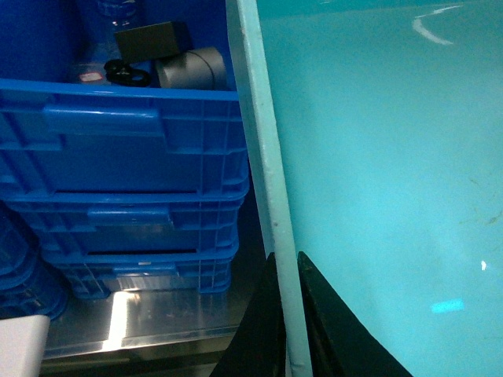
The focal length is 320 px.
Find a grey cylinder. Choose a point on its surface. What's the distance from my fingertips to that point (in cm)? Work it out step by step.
Where the fingertips would meet: pixel (285, 266), depth: about 10.0 cm
Grey cylinder: pixel (193, 69), depth: about 49.7 cm
Ahead = object depth - fingertip depth = 49.7 - 10.0 = 39.7 cm
Right of the fingertips: about -11.0 cm
Down from the fingertips: about -21.9 cm
Distance = sqrt(ahead^2 + right^2 + down^2) = sqrt(39.7^2 + (-11.0)^2 + (-21.9)^2) = 46.7 cm
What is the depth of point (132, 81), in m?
0.560
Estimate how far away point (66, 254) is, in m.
0.471
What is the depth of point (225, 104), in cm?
30.2
